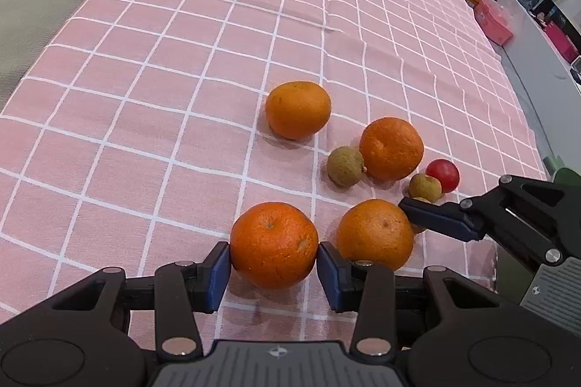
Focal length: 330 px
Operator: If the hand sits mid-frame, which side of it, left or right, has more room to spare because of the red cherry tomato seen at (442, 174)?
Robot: left
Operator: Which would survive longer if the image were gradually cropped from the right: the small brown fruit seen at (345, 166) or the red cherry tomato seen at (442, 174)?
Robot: the small brown fruit
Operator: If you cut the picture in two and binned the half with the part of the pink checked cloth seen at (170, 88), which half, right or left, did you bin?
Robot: left
